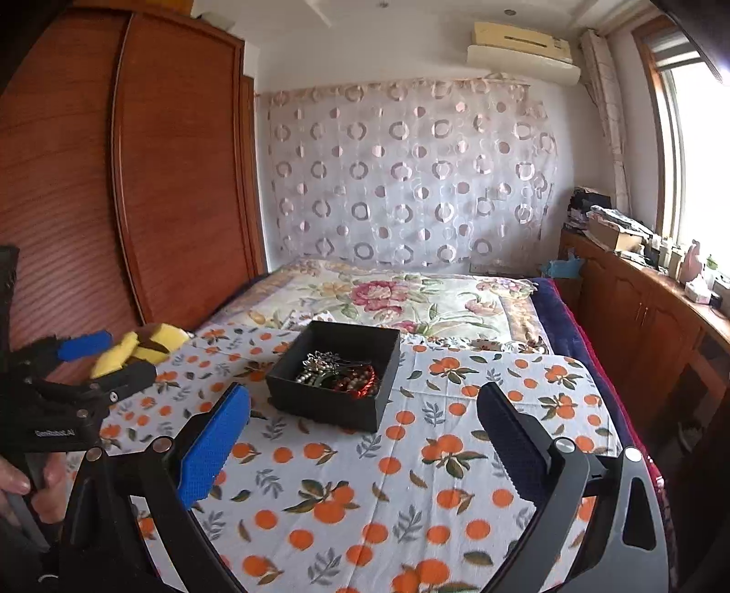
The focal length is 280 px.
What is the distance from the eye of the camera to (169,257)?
871 mm

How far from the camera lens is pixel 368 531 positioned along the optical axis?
18.0 cm

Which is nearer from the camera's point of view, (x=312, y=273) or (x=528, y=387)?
(x=528, y=387)

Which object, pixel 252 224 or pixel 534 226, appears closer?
pixel 252 224

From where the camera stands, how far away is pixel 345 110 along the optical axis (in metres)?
1.773

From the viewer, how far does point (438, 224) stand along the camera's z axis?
6.645 ft

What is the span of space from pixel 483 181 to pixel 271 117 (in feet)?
5.901

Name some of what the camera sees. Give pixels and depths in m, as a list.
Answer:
- wooden wardrobe [136,192]: 0.660 m
- jewelry [340,371]: 0.345 m

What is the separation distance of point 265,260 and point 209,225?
1.392 metres

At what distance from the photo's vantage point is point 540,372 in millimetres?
337

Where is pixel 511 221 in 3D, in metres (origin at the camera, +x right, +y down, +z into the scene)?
(1.111, -0.649, 1.841)

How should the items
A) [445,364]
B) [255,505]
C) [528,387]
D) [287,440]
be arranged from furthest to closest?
1. [445,364]
2. [528,387]
3. [287,440]
4. [255,505]

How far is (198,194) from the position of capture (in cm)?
97.0

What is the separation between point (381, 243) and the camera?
2192mm

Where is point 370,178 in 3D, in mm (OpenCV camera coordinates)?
(49, -985, 1982)

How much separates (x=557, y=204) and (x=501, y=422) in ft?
7.602

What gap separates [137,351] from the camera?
52.1 centimetres

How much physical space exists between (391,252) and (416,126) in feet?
3.349
